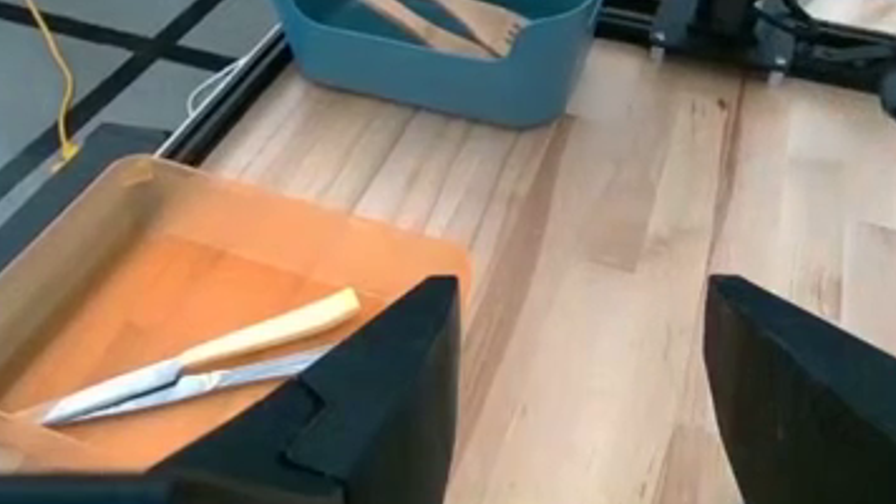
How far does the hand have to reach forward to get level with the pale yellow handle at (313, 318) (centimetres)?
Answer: 35.1
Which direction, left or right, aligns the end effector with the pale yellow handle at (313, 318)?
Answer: left
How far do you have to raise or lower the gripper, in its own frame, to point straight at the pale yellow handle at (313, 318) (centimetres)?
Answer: 20.2 down
